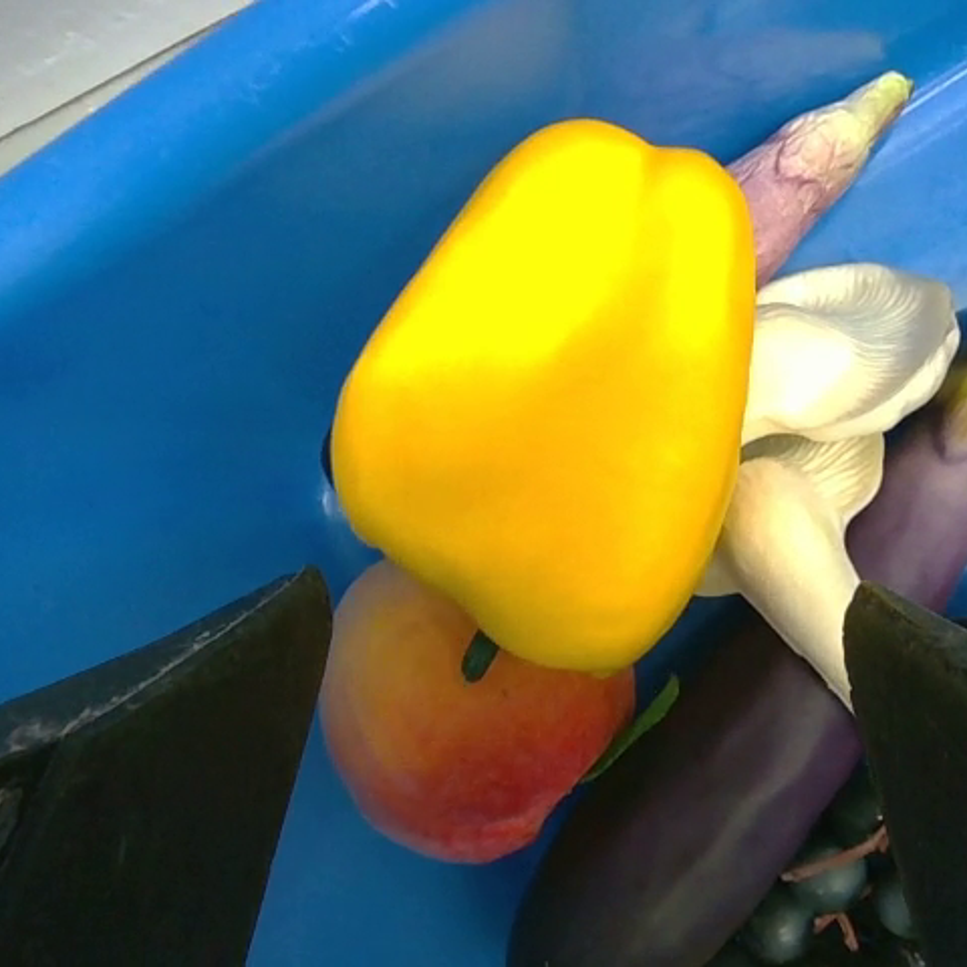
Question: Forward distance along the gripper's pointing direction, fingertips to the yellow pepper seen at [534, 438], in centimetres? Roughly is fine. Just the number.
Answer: 1

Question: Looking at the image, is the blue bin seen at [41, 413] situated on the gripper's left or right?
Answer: left

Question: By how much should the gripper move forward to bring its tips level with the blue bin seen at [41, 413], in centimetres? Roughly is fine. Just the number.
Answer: 2

